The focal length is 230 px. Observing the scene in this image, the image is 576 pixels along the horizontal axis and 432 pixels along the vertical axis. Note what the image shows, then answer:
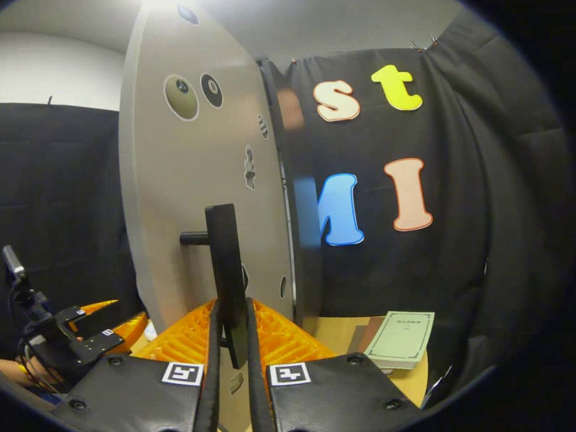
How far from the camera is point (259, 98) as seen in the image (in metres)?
0.347

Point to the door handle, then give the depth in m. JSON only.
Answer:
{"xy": [226, 272], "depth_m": 0.120}

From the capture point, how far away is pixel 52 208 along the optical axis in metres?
0.564

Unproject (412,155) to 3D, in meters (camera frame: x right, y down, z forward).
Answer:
(0.487, -0.252, 0.776)

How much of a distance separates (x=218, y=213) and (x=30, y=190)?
995mm

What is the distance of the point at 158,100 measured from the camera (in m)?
0.116

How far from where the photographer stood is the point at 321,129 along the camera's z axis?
85.9 centimetres

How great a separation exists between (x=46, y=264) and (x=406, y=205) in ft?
4.709

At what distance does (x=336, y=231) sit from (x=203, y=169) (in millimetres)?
803

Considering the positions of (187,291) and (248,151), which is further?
(248,151)

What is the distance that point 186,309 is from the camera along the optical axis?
12.6 centimetres

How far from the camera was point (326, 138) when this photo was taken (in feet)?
2.830

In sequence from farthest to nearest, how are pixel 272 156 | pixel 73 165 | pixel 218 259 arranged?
pixel 73 165
pixel 272 156
pixel 218 259

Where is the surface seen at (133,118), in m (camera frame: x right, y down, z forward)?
(-0.079, -0.063, 0.097)

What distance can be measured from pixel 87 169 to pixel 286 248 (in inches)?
37.46

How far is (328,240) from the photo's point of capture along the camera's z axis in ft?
3.071

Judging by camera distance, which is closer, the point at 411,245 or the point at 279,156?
the point at 279,156

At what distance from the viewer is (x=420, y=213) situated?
79.8 cm
